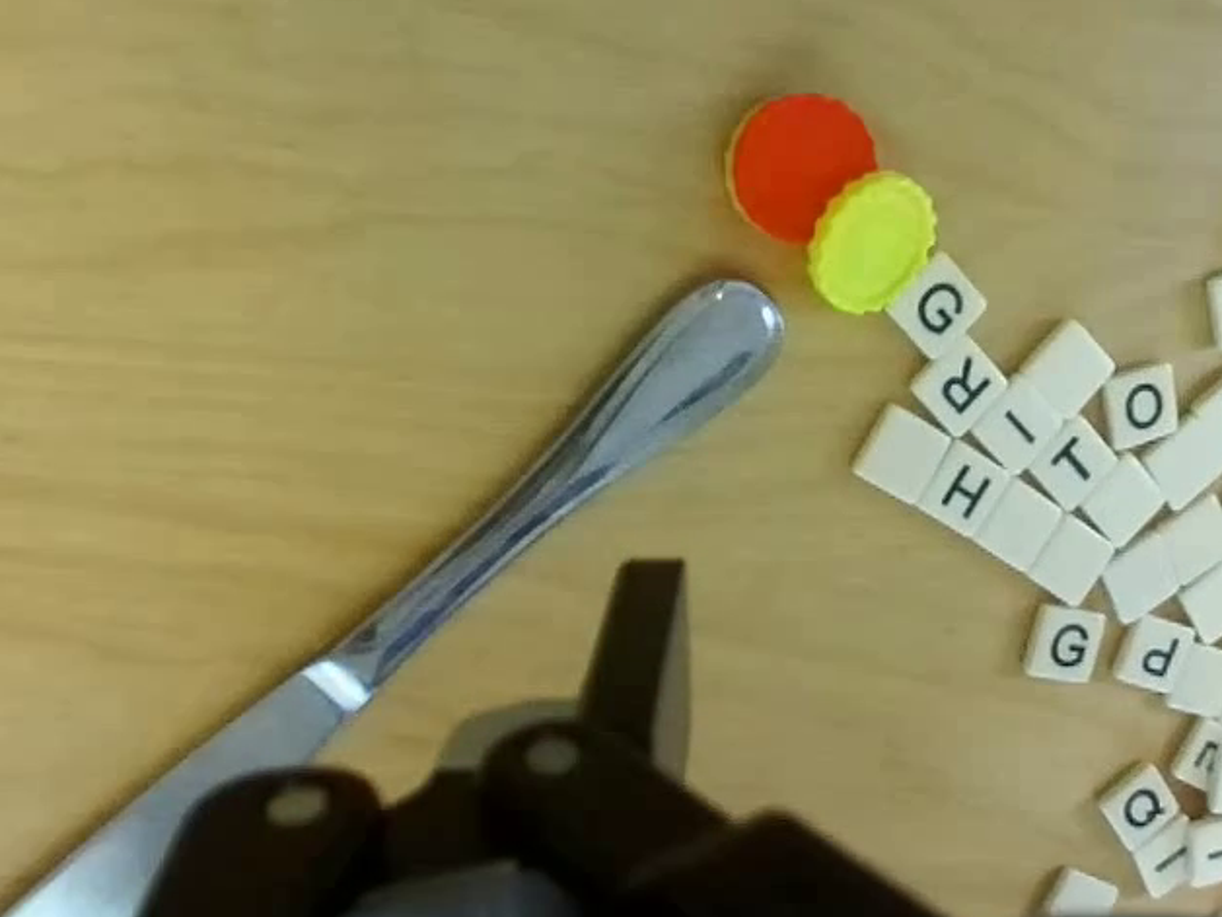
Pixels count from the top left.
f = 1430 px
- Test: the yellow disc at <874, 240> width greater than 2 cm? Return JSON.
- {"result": true}
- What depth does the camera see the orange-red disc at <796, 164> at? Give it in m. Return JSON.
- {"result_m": 0.301}
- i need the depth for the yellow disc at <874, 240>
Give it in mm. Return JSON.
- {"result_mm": 312}
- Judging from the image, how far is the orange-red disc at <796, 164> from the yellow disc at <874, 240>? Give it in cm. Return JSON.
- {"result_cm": 2.5}
